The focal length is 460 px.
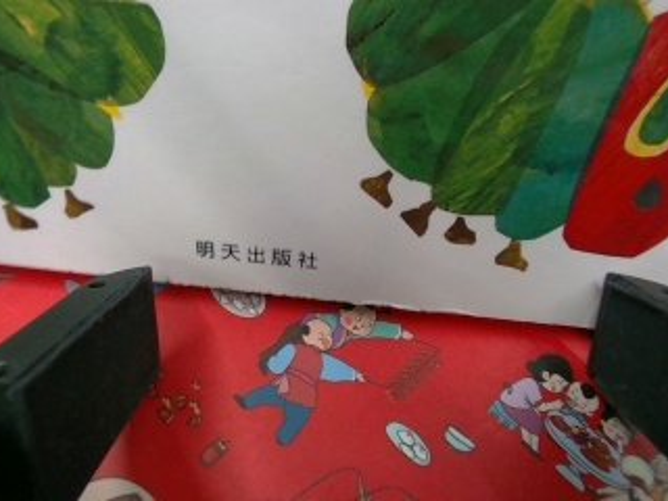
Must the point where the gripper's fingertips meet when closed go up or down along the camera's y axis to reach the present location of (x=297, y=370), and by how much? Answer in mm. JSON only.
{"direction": "down", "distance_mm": 20}

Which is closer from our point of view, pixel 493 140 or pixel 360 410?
pixel 493 140

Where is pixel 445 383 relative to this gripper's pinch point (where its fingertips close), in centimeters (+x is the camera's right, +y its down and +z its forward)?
(1.8, 2.3, -1.0)

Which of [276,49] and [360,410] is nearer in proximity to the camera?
[276,49]

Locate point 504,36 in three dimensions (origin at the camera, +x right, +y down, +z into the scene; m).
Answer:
(0.026, -0.033, 0.069)

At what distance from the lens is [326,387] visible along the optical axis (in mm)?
100

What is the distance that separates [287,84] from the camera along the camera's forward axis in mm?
74

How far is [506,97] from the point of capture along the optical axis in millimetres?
74

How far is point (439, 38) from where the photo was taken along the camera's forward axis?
70 millimetres

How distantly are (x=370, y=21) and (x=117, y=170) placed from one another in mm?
50

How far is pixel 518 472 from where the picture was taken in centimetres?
9.2

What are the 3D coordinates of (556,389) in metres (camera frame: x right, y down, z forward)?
(0.050, 0.031, 0.102)

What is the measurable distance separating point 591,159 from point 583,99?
0.011 m

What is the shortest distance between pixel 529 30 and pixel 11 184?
93 millimetres

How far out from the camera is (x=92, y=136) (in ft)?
0.259

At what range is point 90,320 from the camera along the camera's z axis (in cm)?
6.1

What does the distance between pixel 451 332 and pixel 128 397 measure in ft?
0.233

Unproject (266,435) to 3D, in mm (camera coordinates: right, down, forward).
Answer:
(-14, 38, 94)

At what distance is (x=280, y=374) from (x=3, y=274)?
2.58 inches

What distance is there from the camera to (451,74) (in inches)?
2.85

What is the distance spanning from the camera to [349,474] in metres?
0.090

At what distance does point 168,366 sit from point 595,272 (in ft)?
0.287

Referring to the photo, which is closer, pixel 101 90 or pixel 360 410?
pixel 101 90

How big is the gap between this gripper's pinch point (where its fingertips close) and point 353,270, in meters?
0.026

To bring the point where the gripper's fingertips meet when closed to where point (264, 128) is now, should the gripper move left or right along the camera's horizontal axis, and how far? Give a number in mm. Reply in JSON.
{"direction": "left", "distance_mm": 19}
